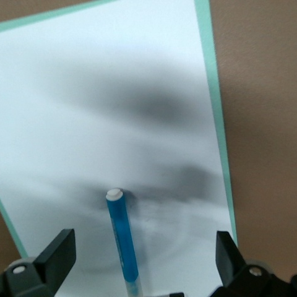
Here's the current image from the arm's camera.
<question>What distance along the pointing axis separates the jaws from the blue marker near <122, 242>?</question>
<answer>2.2 in in the pointing direction.</answer>
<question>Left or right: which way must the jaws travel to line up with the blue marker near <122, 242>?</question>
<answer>Should be left.</answer>
